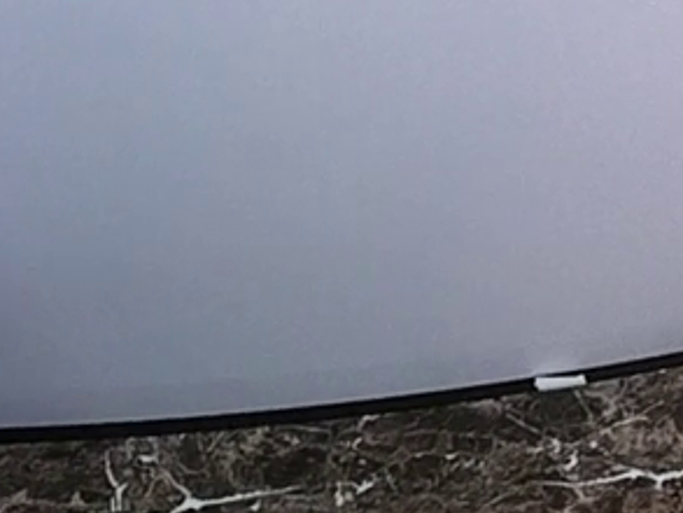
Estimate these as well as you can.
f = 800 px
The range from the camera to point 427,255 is 747 mm.
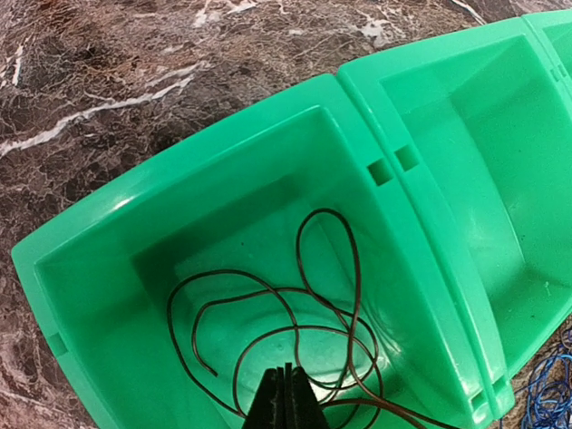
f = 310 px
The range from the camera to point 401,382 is 156 mm.
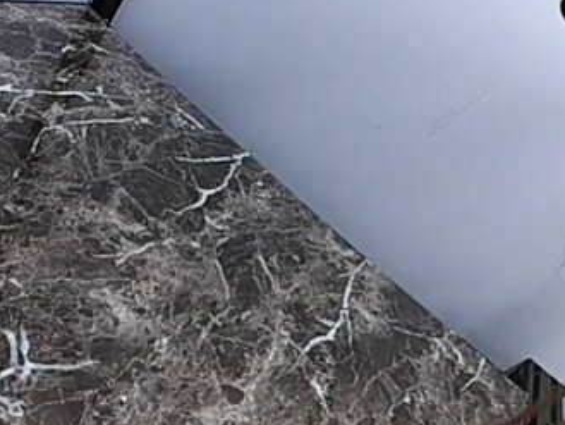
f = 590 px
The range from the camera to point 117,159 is 496 mm.
